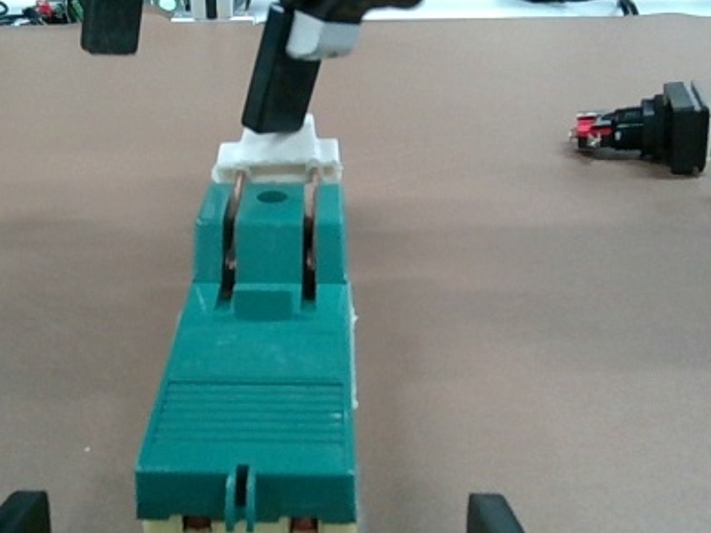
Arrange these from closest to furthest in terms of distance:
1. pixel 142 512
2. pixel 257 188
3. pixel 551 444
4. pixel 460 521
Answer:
pixel 142 512, pixel 460 521, pixel 551 444, pixel 257 188

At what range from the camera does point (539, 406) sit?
0.196 metres

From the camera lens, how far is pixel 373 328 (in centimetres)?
22.8

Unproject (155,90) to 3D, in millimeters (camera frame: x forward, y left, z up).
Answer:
(474, 137, 121)

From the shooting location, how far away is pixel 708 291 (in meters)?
0.254

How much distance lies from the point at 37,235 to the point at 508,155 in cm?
23.3

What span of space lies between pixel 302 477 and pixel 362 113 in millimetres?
327

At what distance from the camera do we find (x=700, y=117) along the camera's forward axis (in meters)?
0.340

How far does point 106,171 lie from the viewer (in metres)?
0.341

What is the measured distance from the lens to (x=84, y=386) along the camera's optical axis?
196mm

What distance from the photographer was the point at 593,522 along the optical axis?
0.161 metres

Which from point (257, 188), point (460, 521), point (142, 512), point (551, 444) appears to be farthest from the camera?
point (257, 188)

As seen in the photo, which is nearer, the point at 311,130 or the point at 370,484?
the point at 370,484

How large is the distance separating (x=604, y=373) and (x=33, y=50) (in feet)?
1.800

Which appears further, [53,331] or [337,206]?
[53,331]

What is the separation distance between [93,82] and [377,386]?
0.380 m

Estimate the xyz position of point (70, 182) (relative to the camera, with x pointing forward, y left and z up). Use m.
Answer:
(0.329, 0.137, 0.040)

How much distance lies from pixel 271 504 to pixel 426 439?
0.060 metres

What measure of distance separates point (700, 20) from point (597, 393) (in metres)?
0.637

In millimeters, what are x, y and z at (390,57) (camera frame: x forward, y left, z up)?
(563, -27, 166)

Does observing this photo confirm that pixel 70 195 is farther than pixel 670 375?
Yes

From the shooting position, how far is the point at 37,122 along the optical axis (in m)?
0.406

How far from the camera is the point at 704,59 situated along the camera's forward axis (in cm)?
57.0
